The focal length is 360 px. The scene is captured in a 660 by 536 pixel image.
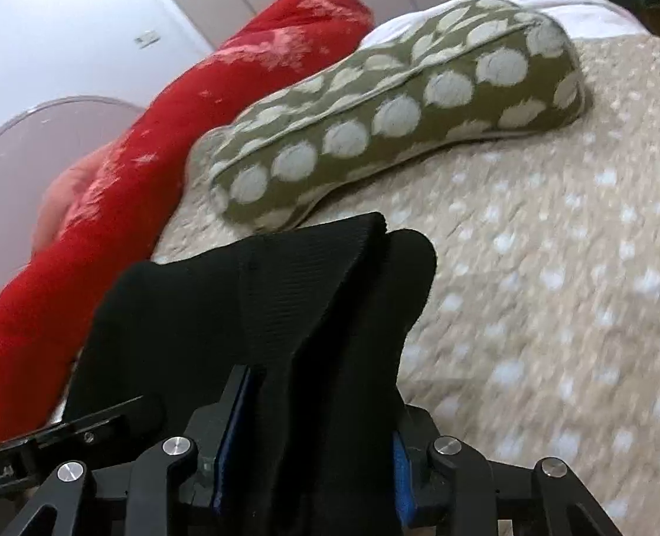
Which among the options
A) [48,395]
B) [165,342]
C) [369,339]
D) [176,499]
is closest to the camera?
[176,499]

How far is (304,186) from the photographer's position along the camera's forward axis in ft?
1.10

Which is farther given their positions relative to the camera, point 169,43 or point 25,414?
point 169,43

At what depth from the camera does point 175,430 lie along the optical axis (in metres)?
0.14

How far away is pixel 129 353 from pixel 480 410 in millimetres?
175

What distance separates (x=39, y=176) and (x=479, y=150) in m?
1.59

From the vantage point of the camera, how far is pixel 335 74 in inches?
14.90

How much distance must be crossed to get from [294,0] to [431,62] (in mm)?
993

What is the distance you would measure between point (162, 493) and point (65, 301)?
0.54m

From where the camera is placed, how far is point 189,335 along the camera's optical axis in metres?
0.14

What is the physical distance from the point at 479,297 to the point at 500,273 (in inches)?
0.83

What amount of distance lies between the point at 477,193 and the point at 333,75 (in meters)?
0.23

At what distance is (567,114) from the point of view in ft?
0.82

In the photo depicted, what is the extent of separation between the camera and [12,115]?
41.06 inches

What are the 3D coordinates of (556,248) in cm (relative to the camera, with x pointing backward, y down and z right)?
(-19.0, -1.3, 13.8)

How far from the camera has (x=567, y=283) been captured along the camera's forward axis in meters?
0.17

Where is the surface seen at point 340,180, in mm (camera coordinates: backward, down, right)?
(-339, -83, 11)

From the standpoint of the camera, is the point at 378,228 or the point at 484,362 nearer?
the point at 378,228

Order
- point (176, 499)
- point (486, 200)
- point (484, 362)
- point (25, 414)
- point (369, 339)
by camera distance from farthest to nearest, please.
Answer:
point (25, 414) > point (486, 200) > point (484, 362) > point (369, 339) > point (176, 499)

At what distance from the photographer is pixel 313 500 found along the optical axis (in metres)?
0.08

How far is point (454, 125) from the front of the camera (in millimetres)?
278

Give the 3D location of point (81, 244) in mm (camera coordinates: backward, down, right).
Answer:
(-469, -41, -381)

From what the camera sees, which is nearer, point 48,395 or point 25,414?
point 25,414
